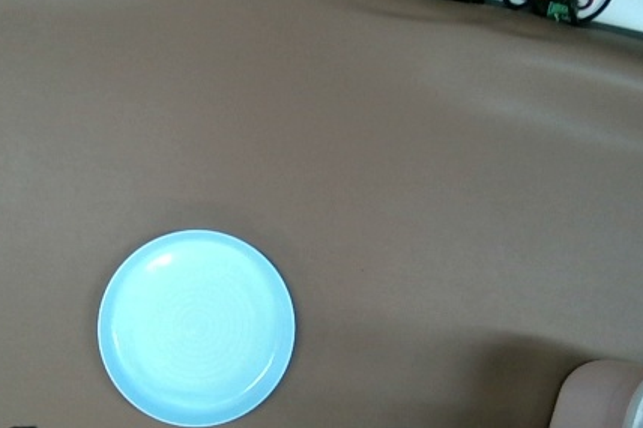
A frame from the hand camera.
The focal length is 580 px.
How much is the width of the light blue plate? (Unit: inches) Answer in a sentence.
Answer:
For the light blue plate, the width is 7.3 inches.
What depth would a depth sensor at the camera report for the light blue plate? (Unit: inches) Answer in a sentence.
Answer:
The estimated depth of the light blue plate from the camera is 22.2 inches.
